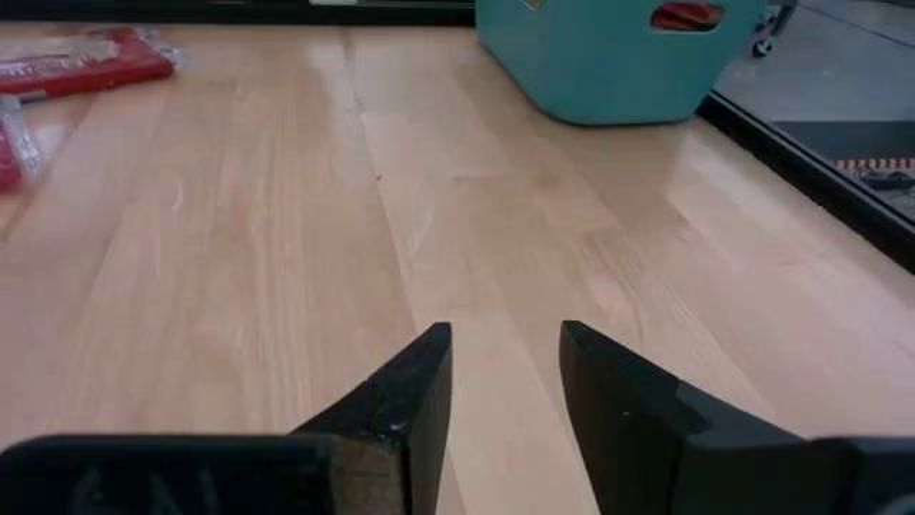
If the image were mistakenly rotated 180 degrees, which side of centre would the teal basket at [605, 70] land on, left or right?
=> Left
If the hand sits mid-frame, which side of it, right or left, has less room to spare because of the teal basket at [605, 70]?
=> Right
